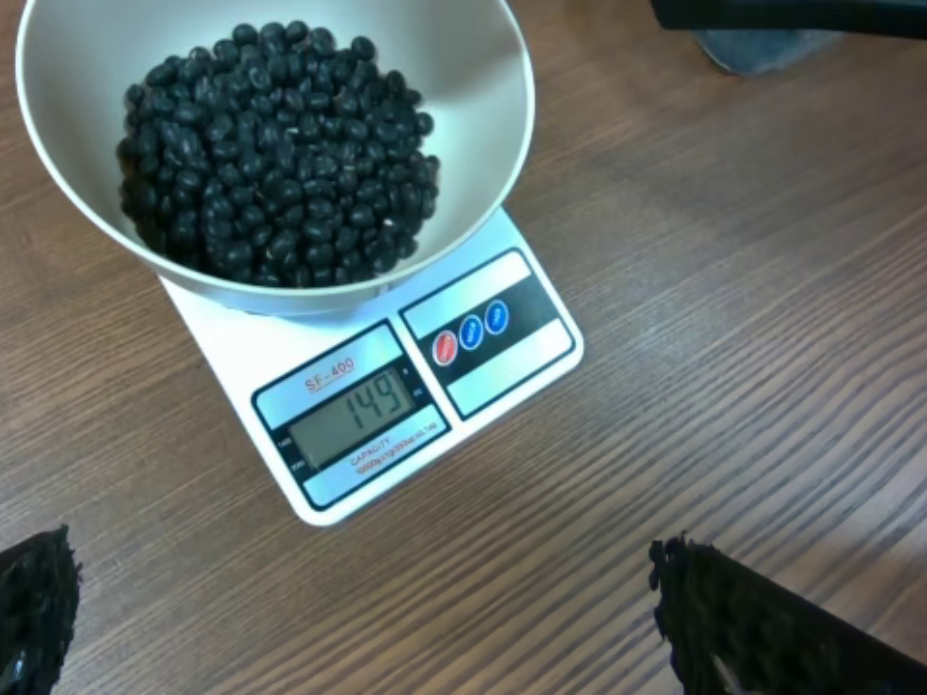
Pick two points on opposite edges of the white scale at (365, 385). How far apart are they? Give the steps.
Physical span ~ 15.0 cm
Edge pixels: (237, 411), (521, 240)
Span in pixels = sqrt((521 - 237)**2 + (411 - 240)**2) = 332 px
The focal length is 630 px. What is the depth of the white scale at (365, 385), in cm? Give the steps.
Distance from the camera = focal length * physical span / span in pixels = 630 * 15.0 / 332 = 28.5 cm
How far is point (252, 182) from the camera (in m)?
0.236
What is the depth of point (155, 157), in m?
0.235
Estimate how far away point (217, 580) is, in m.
0.252
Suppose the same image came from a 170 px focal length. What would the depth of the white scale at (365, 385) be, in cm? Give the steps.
Distance from the camera = focal length * physical span / span in pixels = 170 * 15.0 / 332 = 7.7 cm
